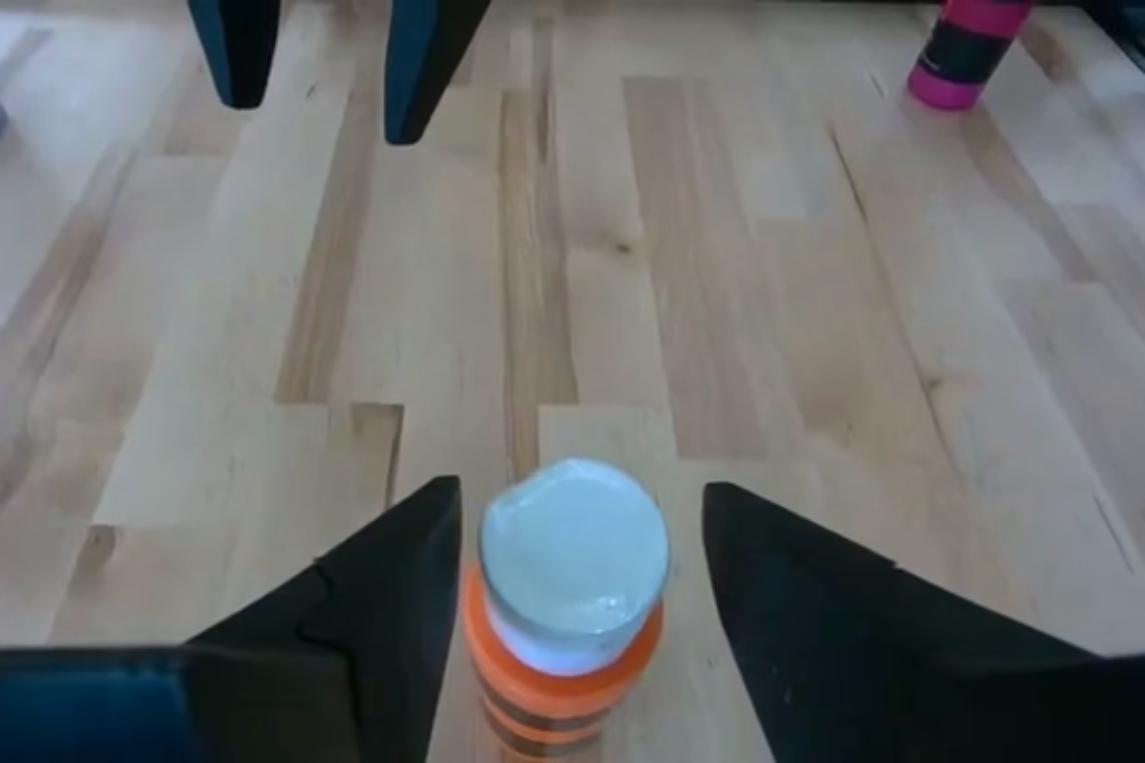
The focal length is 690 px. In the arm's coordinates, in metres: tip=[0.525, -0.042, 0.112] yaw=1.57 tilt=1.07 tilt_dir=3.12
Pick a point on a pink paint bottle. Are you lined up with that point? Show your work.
Pink paint bottle: at (984, 45)
Going straight down, the gripper lands at: (584, 507)
Offset right in the image: about 0.202 m
Offset up in the image: about 0.262 m
Image right, in the arm's axes = (cos(yaw), sin(yaw)) = (cos(1.57), sin(1.57)) = (0.001, 1.000)
Image up, in the arm's axes = (-sin(yaw), cos(yaw)) = (-1.000, 0.001)
Move = offset right * image right + offset up * image up = 0.202 * (0.001, 1.000) + 0.262 * (-1.000, 0.001) = (-0.262, 0.202) m
Target = tip + move = (0.525, -0.042) + (-0.262, 0.202) = (0.263, 0.160) m
Distance to move = sqrt((-0.262)^2 + 0.202^2) = 0.331 m
Lined up (within 0.02 m)? 0.331 >= 0.02, so no
